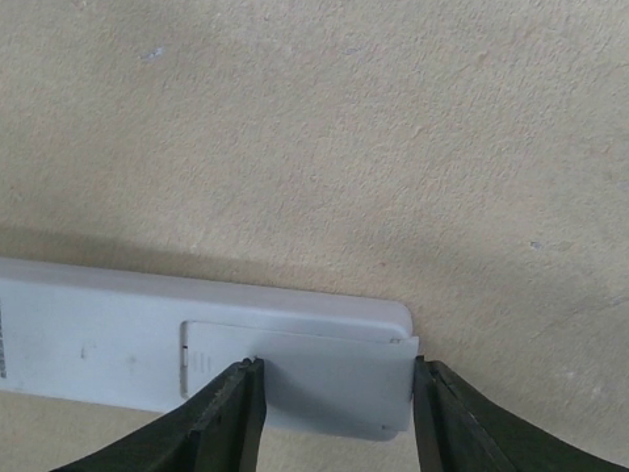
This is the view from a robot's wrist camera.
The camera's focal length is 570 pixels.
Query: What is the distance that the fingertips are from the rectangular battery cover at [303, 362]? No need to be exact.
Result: 9 mm
